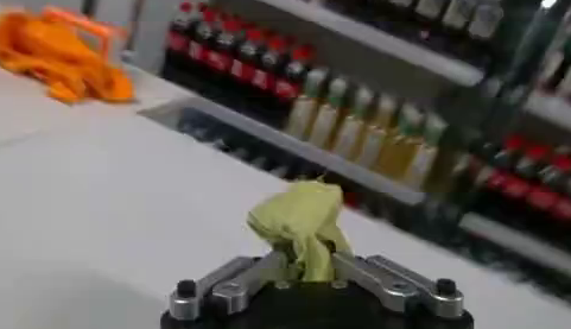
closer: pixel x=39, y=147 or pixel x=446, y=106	pixel x=39, y=147
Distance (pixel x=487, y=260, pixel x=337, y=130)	0.614 m
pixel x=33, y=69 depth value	0.611 m
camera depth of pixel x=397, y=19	1.082 m
